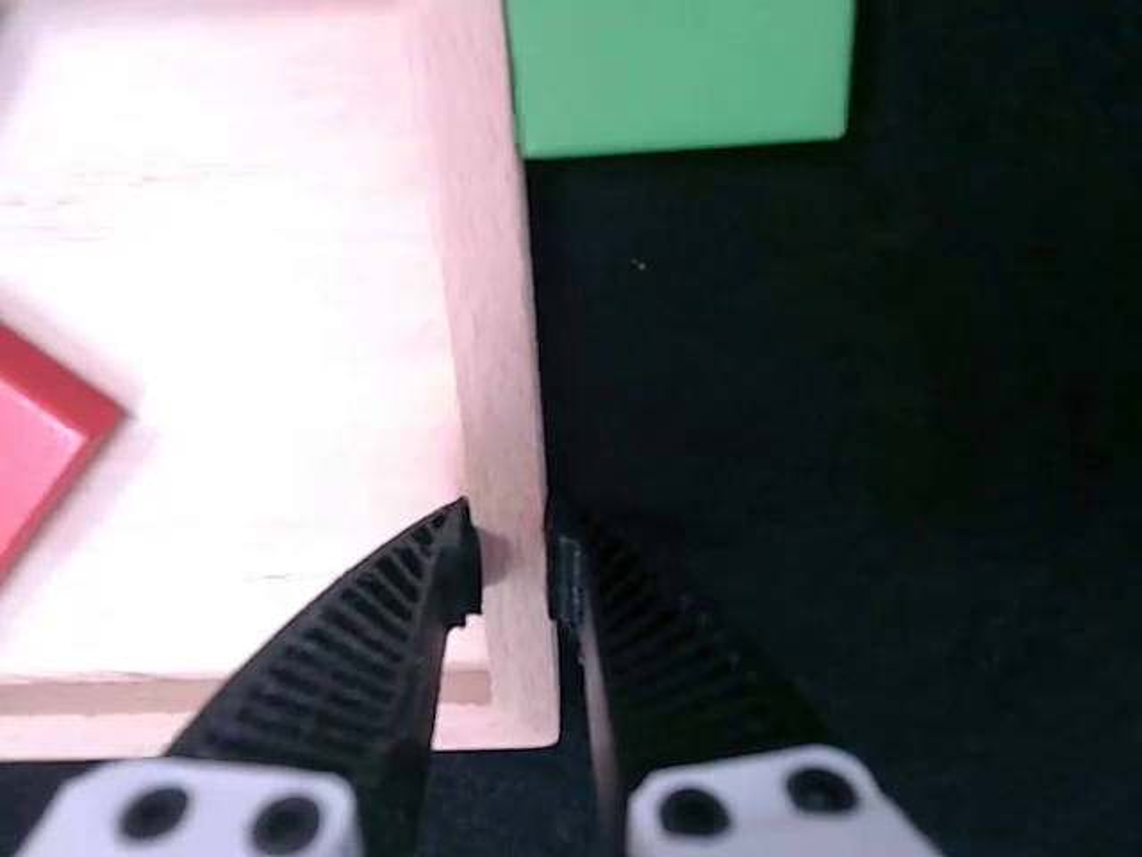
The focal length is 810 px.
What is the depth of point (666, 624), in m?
0.101
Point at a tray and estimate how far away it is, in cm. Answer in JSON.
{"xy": [491, 357], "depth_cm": 11.7}
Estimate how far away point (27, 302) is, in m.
0.125
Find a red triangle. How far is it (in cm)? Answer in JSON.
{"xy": [36, 449], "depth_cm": 12.4}
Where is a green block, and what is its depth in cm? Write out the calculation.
Pixel: (678, 74)
Endpoints: (513, 80), (850, 80)
Size in pixels = 850 - 513 = 337 px
Real size ≈ 4.1 cm
Depth = focal length * real size / size in pixels = 810 * 4.1 / 337 = 9.9 cm
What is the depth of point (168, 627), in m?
0.151
